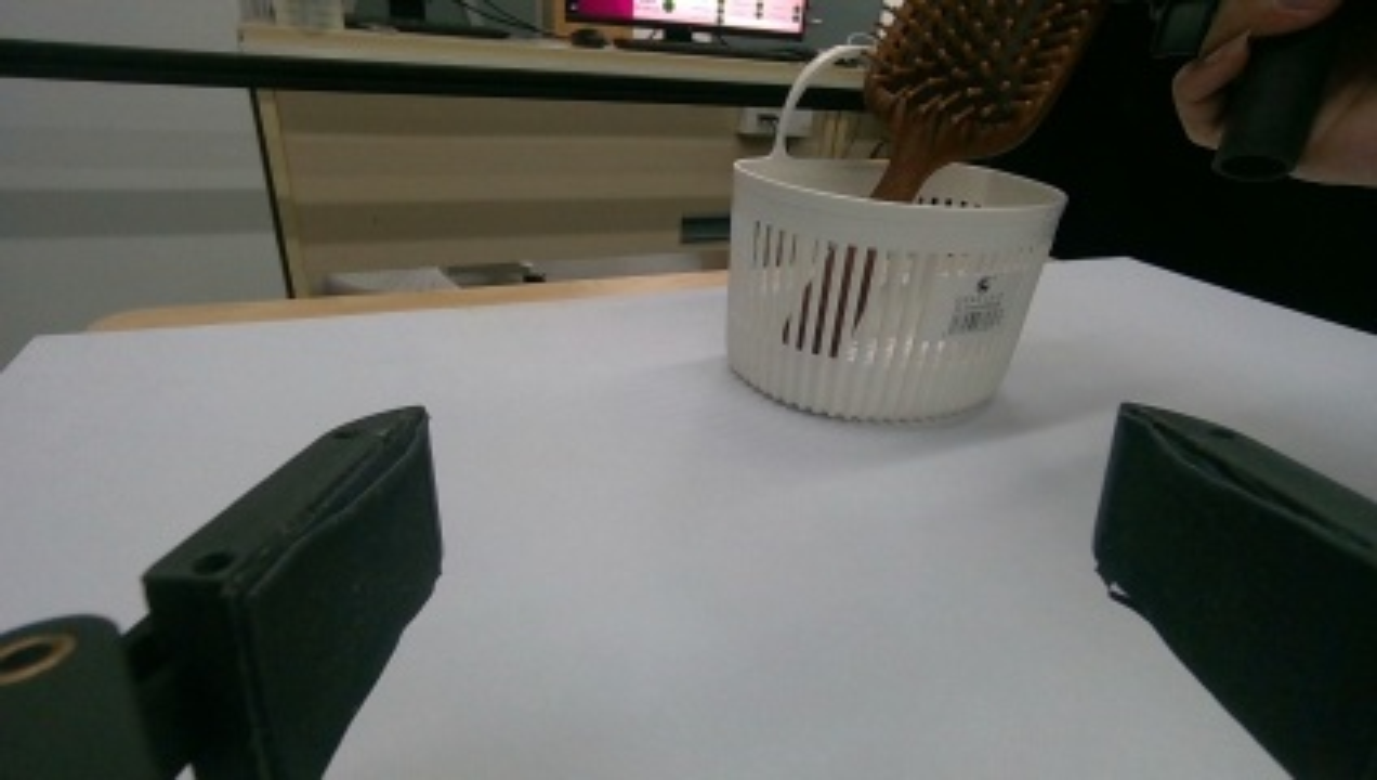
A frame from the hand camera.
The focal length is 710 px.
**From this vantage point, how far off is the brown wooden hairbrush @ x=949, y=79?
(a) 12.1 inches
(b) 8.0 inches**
a

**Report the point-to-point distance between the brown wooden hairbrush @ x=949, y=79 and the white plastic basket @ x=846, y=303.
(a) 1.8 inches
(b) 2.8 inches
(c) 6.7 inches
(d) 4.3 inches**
d

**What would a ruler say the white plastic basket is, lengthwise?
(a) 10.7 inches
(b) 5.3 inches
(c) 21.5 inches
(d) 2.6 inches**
b

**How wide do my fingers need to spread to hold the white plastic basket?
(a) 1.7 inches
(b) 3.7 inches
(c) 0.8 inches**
b

